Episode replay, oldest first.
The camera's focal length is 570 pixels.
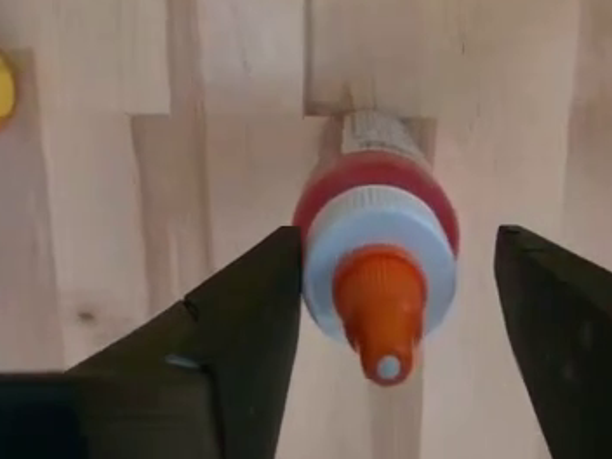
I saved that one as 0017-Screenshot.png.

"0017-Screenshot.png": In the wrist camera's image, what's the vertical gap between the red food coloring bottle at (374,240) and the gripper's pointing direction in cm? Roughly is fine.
up by 1
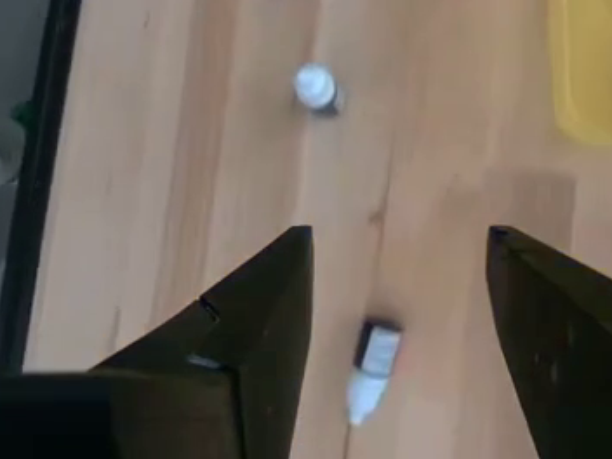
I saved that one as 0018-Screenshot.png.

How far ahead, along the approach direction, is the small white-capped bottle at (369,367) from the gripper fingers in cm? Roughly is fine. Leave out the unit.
11
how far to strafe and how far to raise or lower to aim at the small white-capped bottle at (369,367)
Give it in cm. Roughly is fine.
left by 0, down by 12
